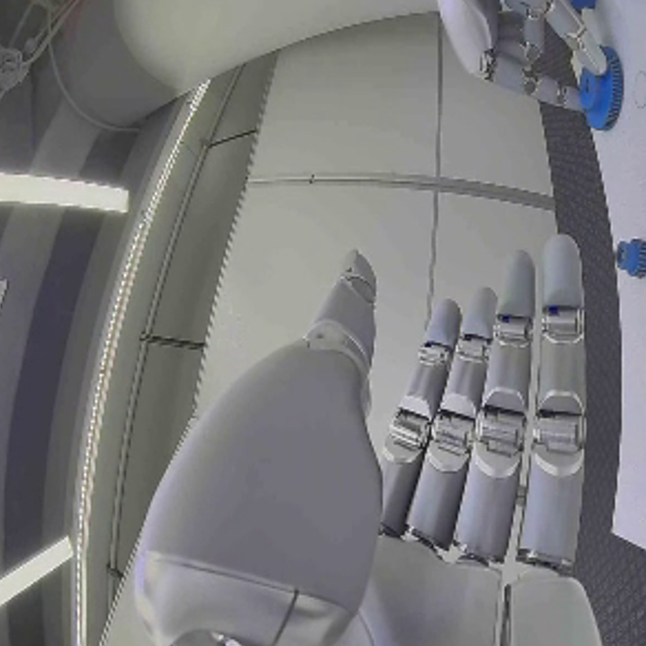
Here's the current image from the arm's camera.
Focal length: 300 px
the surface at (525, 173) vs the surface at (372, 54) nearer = surface at (525, 173)
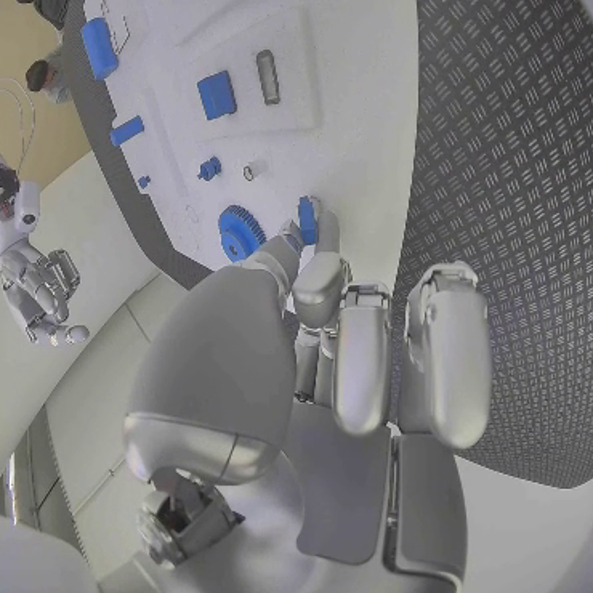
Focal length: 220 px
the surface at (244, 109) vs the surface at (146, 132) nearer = surface at (244, 109)
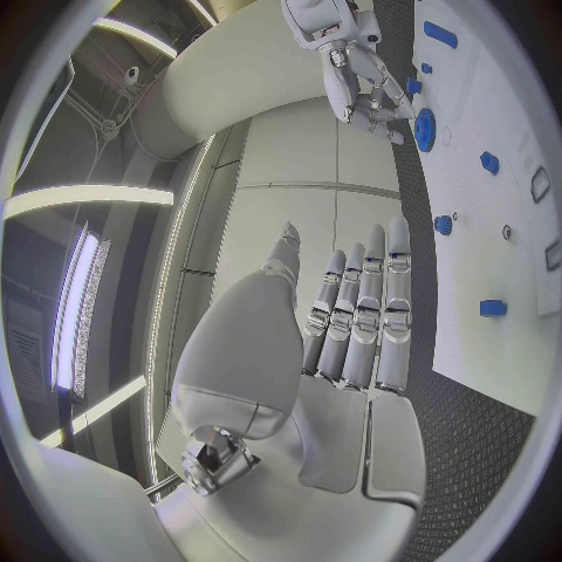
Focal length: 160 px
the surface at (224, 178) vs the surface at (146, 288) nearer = surface at (146, 288)
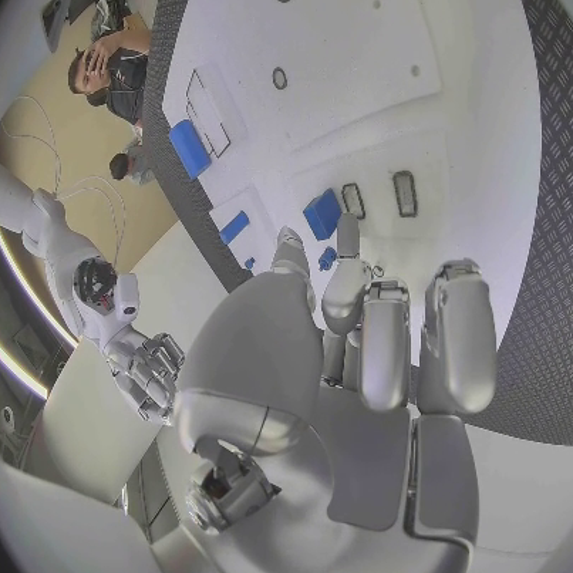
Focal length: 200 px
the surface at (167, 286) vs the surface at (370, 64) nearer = surface at (370, 64)
